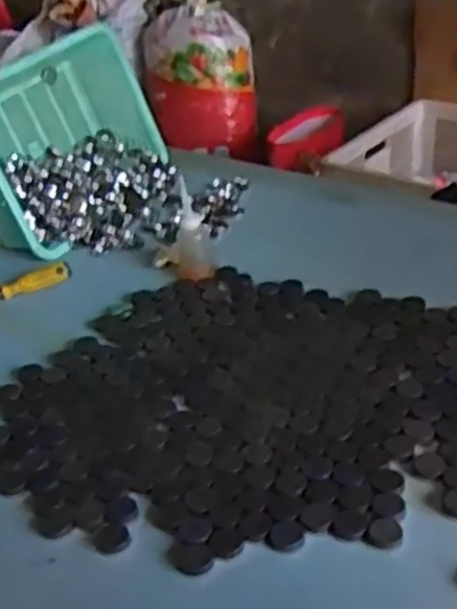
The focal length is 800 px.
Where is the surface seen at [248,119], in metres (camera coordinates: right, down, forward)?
(0.068, -0.632, 2.832)

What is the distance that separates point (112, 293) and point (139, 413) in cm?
29.0

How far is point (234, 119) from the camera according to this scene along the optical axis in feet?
9.28

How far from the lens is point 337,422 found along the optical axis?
0.89 m

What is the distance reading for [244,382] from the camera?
978 millimetres

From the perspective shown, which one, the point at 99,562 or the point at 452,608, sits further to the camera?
the point at 99,562

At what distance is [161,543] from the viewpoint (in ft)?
2.57

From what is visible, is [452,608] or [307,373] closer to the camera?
[452,608]

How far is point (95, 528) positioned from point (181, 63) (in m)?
2.18

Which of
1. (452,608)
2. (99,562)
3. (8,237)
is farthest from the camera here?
(8,237)

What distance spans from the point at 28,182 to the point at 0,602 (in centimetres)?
83.4

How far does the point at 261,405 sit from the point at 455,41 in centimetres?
179.8

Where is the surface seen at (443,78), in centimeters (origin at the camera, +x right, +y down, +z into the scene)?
(63.9, -66.2, 244.2)

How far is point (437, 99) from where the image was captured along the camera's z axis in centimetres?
246.9

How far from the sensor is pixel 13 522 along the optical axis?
2.699ft

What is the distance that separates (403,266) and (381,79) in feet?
5.11

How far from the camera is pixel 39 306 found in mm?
1189

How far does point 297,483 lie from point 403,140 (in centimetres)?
188.1

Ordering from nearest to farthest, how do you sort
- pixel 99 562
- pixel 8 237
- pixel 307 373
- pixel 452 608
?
1. pixel 452 608
2. pixel 99 562
3. pixel 307 373
4. pixel 8 237

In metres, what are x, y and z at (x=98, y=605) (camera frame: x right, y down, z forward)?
(-0.122, 0.284, 0.726)

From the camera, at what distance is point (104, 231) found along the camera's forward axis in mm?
1372

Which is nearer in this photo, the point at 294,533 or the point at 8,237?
the point at 294,533

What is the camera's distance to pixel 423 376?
0.95 metres
